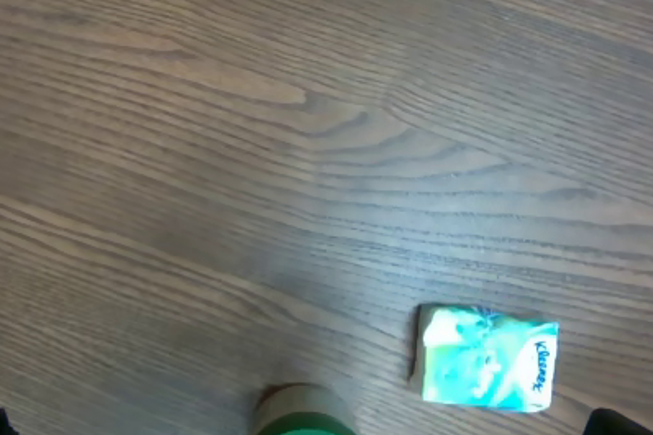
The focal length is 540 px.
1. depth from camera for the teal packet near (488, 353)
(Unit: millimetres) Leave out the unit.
294
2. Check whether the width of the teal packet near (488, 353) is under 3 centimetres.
no
